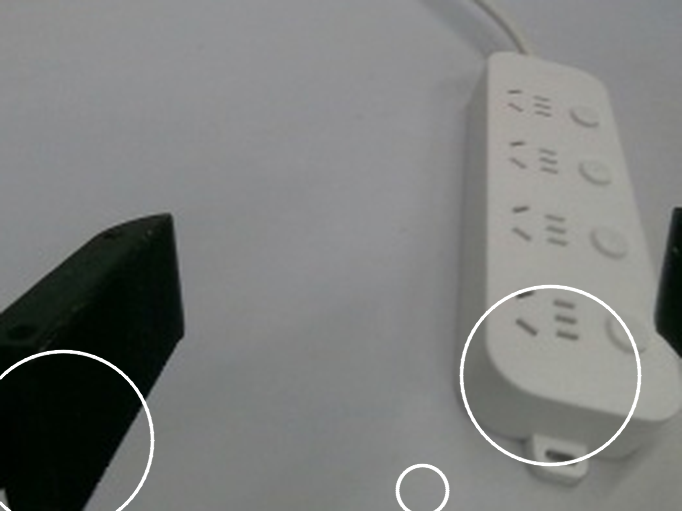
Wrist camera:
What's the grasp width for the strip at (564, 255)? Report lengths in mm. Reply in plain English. It measures about 78 millimetres.
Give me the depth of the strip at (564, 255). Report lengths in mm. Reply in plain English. Looks like 213 millimetres.
